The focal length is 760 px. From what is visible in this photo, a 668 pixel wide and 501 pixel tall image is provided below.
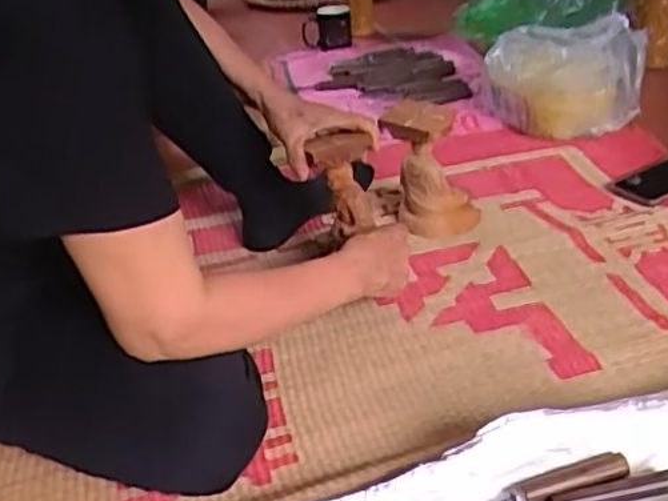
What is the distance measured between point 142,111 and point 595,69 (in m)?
0.931

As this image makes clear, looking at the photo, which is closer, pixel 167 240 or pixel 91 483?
pixel 167 240

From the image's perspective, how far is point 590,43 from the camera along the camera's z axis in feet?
4.227

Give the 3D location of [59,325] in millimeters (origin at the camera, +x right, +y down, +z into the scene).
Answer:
(-234, 64, 649)

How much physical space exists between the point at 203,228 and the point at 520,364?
522 millimetres

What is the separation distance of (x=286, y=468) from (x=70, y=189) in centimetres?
32.0

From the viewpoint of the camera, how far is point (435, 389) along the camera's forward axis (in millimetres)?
772

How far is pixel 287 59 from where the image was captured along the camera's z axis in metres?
1.804

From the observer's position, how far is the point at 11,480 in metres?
0.722

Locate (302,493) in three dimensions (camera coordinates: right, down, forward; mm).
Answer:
(-27, 208, 649)

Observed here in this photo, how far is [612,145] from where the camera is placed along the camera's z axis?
123.6cm

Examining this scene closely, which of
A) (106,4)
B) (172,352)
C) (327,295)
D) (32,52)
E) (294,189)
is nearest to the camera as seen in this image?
(32,52)

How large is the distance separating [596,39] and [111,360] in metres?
1.005

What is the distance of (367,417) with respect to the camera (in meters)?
0.757

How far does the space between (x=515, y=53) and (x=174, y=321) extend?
3.246 ft

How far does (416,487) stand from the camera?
0.631m

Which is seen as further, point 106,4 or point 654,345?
point 654,345

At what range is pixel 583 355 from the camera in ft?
2.631

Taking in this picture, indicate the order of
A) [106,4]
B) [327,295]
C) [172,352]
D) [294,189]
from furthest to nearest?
[294,189]
[327,295]
[172,352]
[106,4]

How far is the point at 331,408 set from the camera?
2.545 ft

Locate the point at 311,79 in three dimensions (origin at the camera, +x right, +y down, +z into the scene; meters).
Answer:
(-0.050, -0.379, 1.683)

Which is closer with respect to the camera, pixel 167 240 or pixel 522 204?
pixel 167 240

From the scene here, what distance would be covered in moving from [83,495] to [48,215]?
0.271m
